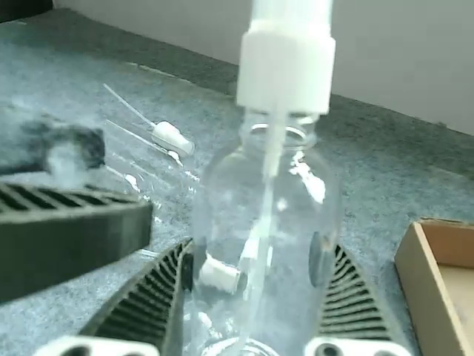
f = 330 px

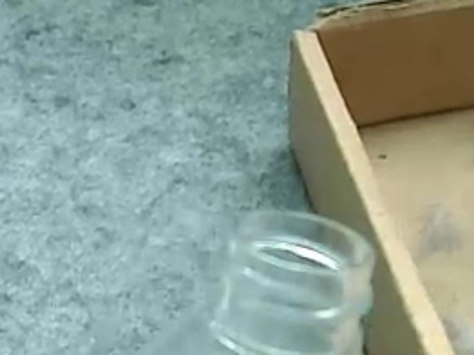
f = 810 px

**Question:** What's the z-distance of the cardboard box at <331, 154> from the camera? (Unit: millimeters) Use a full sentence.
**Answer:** The distance from the camera to the cardboard box at <331, 154> comes out to 185mm.

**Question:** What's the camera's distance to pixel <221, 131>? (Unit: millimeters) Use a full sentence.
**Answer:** The camera is separated from pixel <221, 131> by 235mm.

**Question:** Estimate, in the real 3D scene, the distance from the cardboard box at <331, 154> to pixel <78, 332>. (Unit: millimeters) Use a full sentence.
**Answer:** The 3D distance between the cardboard box at <331, 154> and pixel <78, 332> comes to 74mm.

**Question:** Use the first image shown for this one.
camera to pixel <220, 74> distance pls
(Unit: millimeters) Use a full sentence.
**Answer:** In camera coordinates, pixel <220, 74> has a depth of 476mm.

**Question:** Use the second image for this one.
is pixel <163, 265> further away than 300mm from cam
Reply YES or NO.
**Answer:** NO

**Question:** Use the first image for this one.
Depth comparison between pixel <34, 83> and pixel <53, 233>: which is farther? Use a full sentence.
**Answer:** Between pixel <34, 83> and pixel <53, 233>, the more distant from the lens is pixel <34, 83>.

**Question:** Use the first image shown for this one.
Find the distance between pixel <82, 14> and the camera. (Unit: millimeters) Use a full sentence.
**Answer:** Relative to the camera, pixel <82, 14> sits at a depth of 624mm.

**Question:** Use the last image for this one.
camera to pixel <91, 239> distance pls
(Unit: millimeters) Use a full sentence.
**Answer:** Relative to the camera, pixel <91, 239> sits at a depth of 212mm.

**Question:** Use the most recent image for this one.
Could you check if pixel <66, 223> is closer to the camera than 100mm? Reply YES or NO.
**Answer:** NO

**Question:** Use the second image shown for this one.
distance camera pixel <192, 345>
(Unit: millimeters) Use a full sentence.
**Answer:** The camera is separated from pixel <192, 345> by 102mm.

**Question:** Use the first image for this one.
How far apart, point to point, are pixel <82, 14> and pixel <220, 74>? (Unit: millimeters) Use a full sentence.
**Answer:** The distance separating pixel <82, 14> and pixel <220, 74> is roughly 345mm.

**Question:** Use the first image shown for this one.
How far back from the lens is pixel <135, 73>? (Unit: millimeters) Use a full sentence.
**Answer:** Pixel <135, 73> is at a depth of 461mm.

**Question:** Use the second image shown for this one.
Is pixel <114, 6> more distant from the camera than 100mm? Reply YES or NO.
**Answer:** YES

